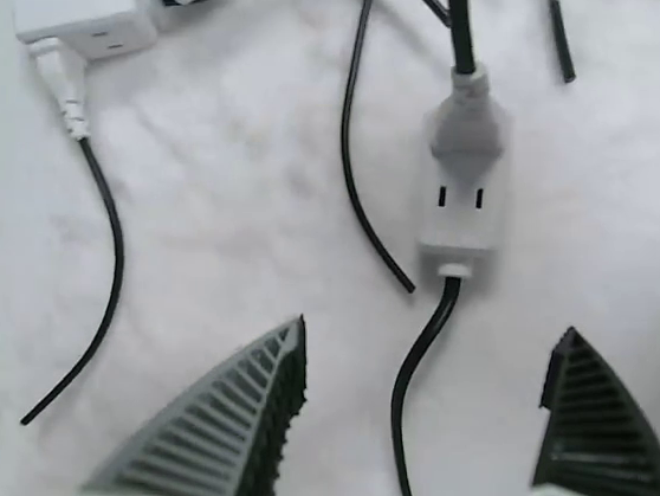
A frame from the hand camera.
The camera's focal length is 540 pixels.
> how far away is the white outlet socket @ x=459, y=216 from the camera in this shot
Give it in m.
The camera is separated from the white outlet socket @ x=459, y=216 by 0.174 m.
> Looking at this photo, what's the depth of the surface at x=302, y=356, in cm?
The range from the camera to the surface at x=302, y=356 is 12.4 cm.
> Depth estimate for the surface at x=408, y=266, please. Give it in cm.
The surface at x=408, y=266 is at a depth of 18.5 cm.
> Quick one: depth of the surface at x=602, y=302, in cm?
The estimated depth of the surface at x=602, y=302 from the camera is 17.4 cm.
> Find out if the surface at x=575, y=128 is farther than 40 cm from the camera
no
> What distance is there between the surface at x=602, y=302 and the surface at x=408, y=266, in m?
The direct distance between the surface at x=602, y=302 and the surface at x=408, y=266 works out to 0.062 m.
